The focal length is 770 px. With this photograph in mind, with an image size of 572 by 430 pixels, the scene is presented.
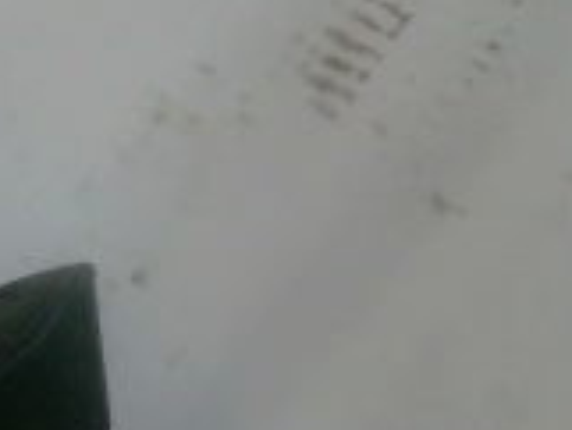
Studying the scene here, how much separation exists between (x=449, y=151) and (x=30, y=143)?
0.200m

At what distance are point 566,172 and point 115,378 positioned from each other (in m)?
0.230

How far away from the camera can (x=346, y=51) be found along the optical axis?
0.359 m

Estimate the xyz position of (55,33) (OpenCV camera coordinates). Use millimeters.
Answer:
(-110, -87, 385)

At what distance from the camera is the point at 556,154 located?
1.117 feet

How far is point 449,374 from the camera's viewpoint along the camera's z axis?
1.124 feet

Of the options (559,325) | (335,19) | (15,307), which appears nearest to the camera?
(15,307)

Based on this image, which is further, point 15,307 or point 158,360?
point 158,360

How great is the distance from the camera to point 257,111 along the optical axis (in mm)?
365

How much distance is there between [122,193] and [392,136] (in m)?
0.130

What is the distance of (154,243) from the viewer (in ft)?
1.213

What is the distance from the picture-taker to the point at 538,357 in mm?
336

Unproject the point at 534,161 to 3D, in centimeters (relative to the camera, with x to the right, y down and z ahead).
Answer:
(11.2, -2.4, 34.2)

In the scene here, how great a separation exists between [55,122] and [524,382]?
0.826 ft

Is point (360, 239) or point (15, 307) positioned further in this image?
point (360, 239)

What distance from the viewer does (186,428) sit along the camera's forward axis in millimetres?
362

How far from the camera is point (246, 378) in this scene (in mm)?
358

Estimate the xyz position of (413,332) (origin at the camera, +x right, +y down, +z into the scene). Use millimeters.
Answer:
(58, 54, 347)

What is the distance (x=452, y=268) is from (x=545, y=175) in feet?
0.193

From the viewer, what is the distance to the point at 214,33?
1.217ft

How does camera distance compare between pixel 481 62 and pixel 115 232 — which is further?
pixel 115 232

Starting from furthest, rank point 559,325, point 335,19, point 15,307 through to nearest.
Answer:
point 335,19 > point 559,325 > point 15,307

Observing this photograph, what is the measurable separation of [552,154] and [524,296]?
0.214 ft
